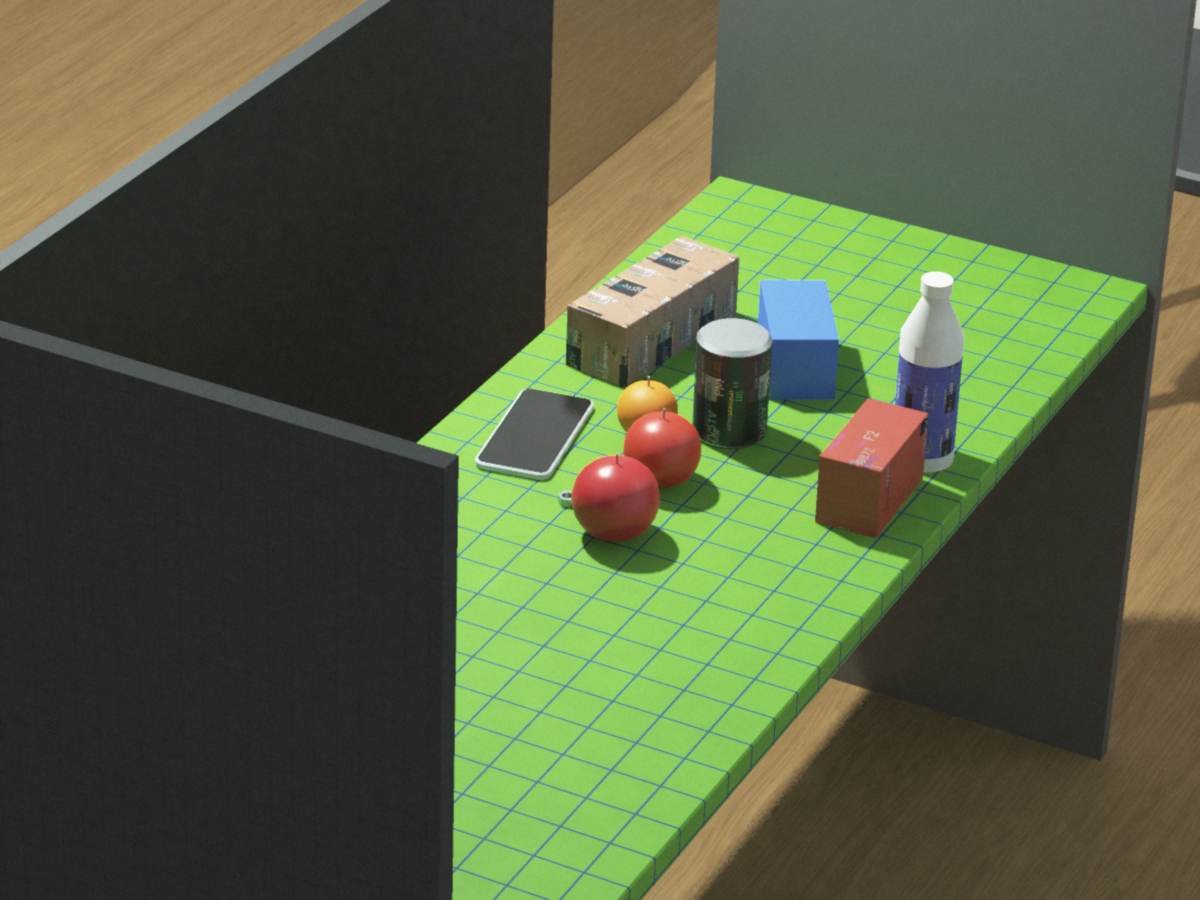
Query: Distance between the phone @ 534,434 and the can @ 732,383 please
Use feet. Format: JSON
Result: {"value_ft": 0.7}
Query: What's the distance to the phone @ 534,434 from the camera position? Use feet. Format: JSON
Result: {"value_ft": 12.3}
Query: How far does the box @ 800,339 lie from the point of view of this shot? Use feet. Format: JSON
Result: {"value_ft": 12.5}
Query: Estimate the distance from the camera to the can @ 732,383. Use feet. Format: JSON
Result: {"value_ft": 12.2}
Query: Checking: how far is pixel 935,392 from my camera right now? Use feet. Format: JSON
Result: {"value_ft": 12.1}
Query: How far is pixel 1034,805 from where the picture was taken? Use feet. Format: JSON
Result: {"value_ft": 14.1}
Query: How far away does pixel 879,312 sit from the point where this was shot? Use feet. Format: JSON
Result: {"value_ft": 13.1}
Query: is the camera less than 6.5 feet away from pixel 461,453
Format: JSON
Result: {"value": false}
